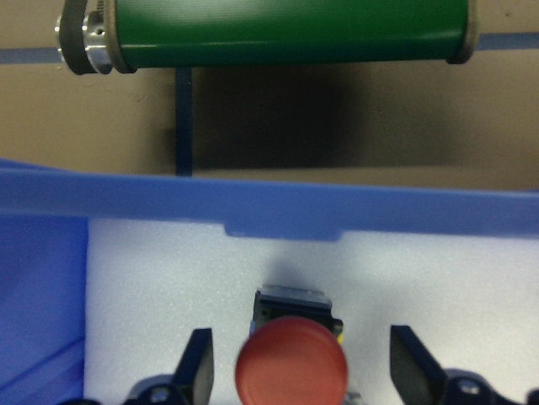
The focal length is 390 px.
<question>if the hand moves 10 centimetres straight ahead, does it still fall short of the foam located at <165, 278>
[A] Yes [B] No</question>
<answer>B</answer>
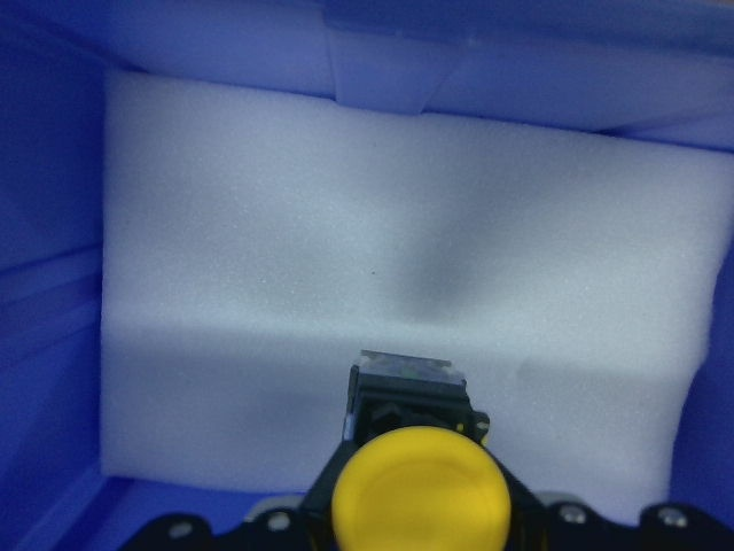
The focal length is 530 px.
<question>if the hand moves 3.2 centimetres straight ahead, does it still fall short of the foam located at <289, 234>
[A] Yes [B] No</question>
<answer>A</answer>
